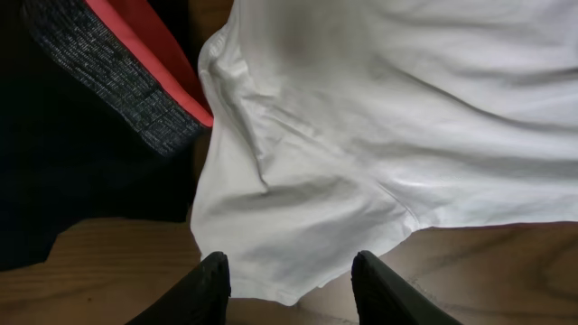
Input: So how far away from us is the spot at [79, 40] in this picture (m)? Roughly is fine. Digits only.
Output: 0.16
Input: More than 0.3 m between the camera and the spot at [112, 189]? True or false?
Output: False.
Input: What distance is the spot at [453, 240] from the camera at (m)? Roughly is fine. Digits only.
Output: 0.24
